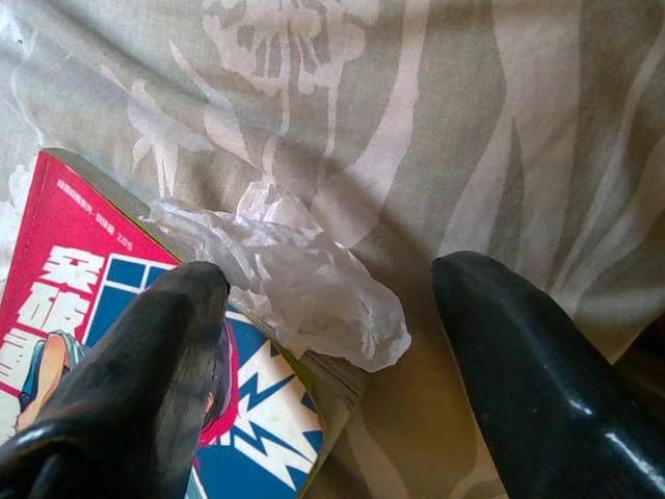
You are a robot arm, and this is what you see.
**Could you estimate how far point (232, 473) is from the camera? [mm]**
114 mm

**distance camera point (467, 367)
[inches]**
3.4 in

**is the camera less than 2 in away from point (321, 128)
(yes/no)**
no

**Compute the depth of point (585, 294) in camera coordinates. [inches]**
3.9 in

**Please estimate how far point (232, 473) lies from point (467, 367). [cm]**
7.2 cm

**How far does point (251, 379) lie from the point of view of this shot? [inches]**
4.4 in

